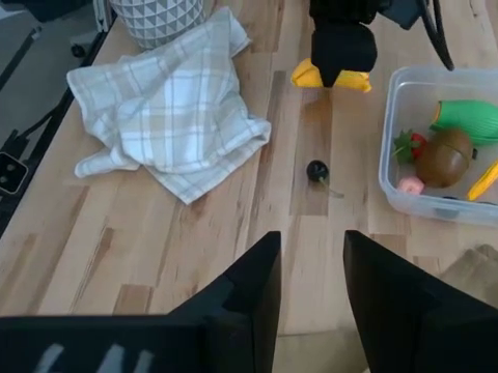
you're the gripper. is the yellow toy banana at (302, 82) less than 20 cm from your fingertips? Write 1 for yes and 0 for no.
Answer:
0
